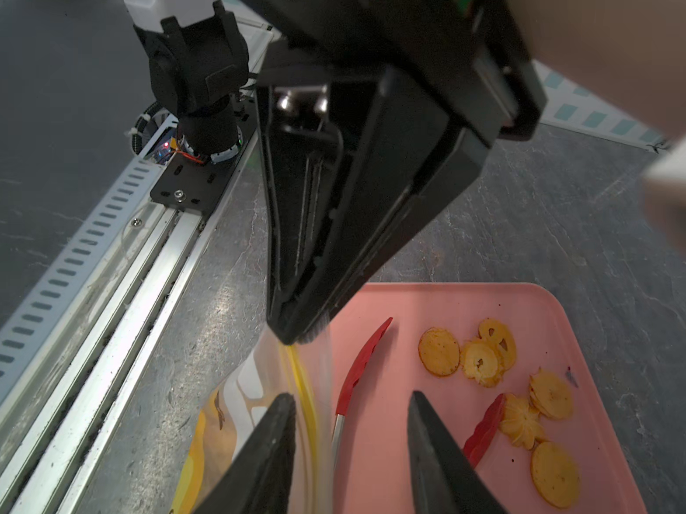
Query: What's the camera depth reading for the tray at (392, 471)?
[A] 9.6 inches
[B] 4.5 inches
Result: [A] 9.6 inches
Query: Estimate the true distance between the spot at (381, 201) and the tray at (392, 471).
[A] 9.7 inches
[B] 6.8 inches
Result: [A] 9.7 inches
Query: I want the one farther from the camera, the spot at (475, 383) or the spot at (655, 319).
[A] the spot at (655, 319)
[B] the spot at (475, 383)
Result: [A] the spot at (655, 319)
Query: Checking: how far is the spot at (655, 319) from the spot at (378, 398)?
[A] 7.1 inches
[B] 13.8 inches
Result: [B] 13.8 inches
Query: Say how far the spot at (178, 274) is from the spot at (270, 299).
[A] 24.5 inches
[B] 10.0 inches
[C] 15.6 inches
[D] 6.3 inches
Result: [B] 10.0 inches
